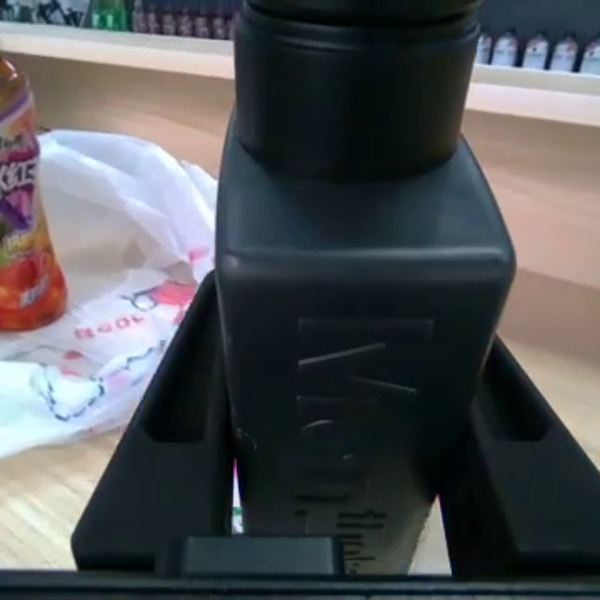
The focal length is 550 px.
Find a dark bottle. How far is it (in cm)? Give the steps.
Position in the image: (365, 259)
Opposite edges: (219, 286), (509, 286)
Size in the image = 509 - 219 = 290 px
Physical size ≈ 3.3 cm
Depth = focal length × physical size / size in the image = 550 × 3.3 / 290 = 6.3 cm
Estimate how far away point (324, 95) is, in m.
0.062
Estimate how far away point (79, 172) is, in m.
0.461
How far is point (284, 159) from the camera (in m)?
0.069
